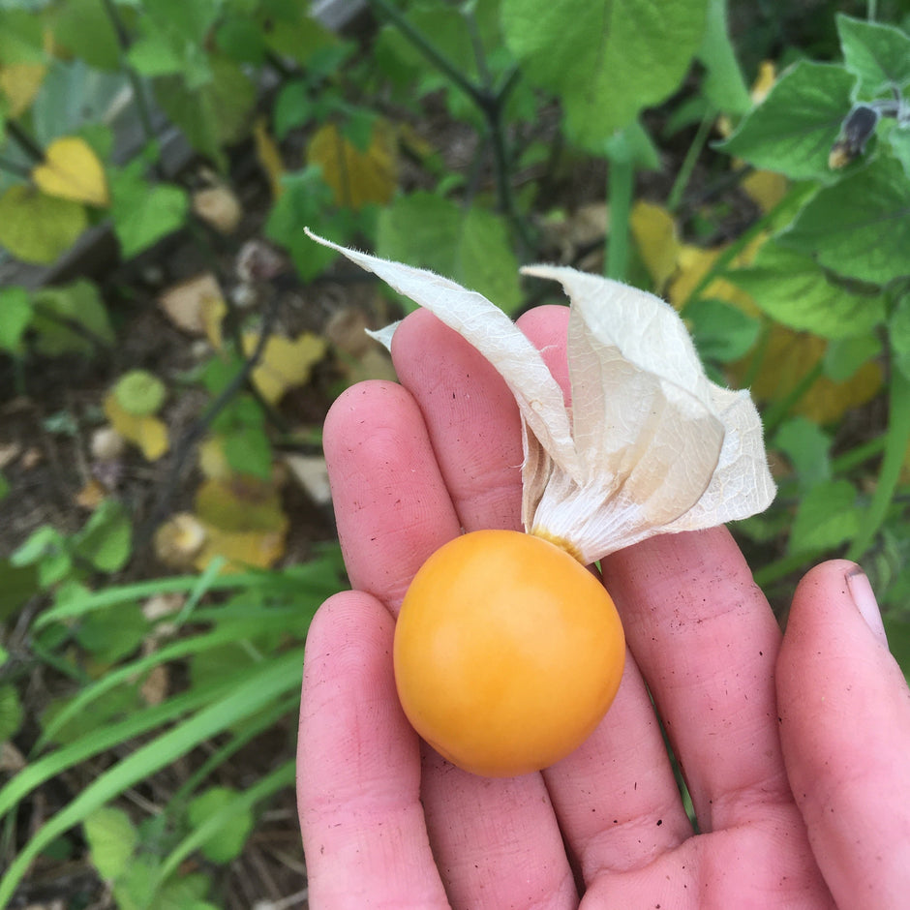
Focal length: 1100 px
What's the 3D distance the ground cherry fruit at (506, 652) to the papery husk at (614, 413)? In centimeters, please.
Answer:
3.0 cm.
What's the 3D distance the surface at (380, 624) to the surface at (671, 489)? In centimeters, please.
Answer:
3.8 cm.
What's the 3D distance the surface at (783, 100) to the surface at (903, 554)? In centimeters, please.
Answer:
6.5 cm.
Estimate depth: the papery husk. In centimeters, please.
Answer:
12.4 cm.
